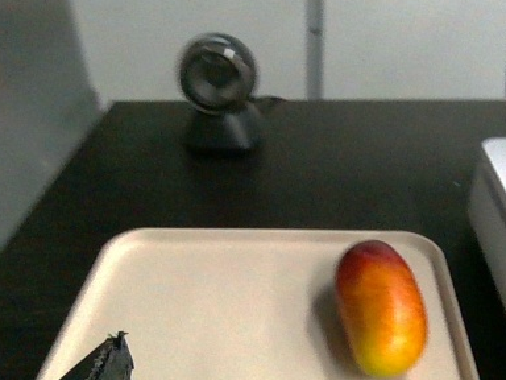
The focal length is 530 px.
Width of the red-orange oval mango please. 2.3 inches
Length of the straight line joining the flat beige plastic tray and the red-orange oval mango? 5.9 inches
